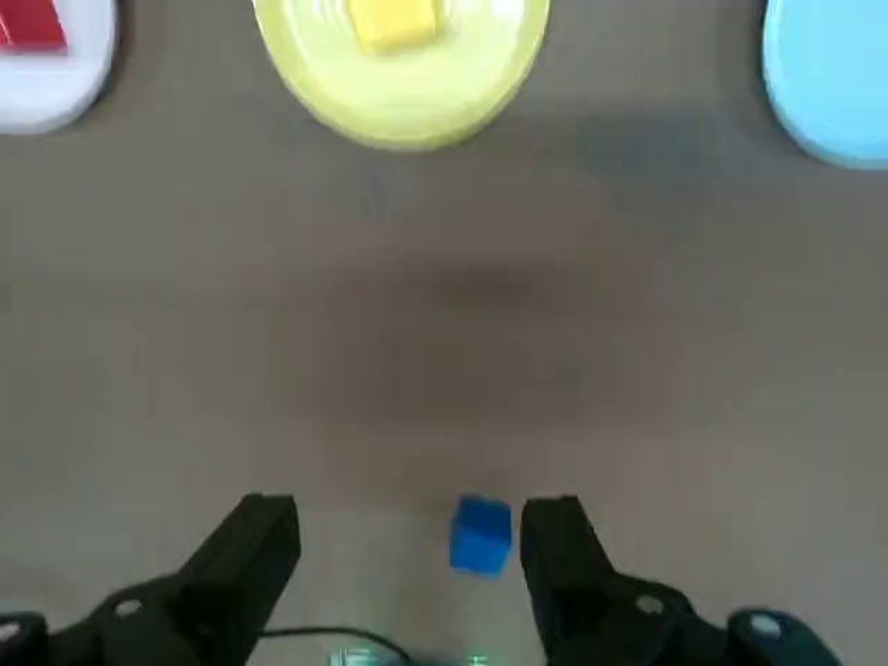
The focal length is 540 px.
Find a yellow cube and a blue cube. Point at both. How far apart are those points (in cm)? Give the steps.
Yellow cube: at (386, 24), depth ≈ 32.1 cm
Blue cube: at (482, 521), depth ≈ 51.0 cm
Offset across the image ≈ 36.9 cm
Depth offset = 51.0 − 32.1 = 18.9 cm
Total distance = √(offset across the image² + depth offset²) = √(36.9² + 18.9²) = 41.5 cm
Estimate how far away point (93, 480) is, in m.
0.536
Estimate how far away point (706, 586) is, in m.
0.558
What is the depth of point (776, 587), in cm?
55.4
